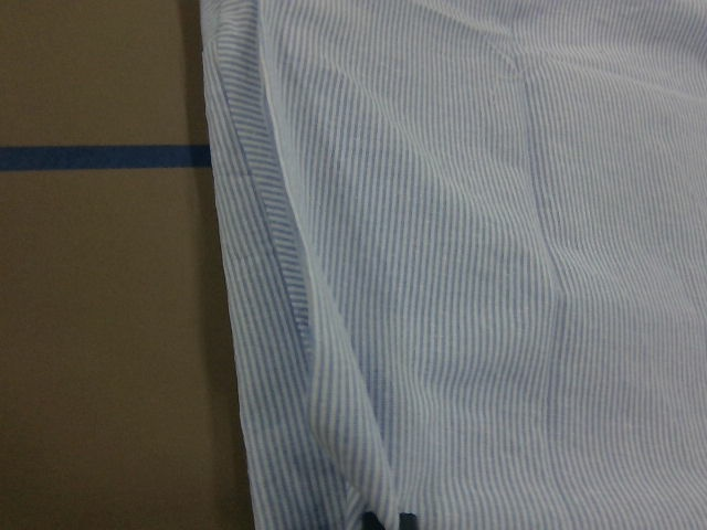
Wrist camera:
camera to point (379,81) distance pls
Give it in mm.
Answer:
219 mm
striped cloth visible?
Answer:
yes
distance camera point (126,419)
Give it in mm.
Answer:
160 mm
